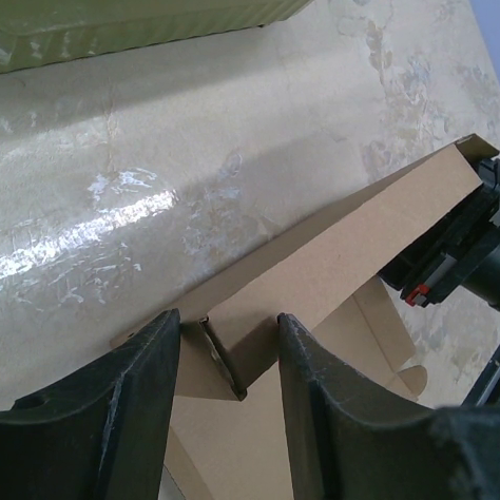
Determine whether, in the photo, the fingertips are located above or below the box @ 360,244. below
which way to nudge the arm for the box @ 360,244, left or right right
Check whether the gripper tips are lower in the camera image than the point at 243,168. yes
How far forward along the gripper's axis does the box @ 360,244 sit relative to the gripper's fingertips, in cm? approx. 4.2 centimeters
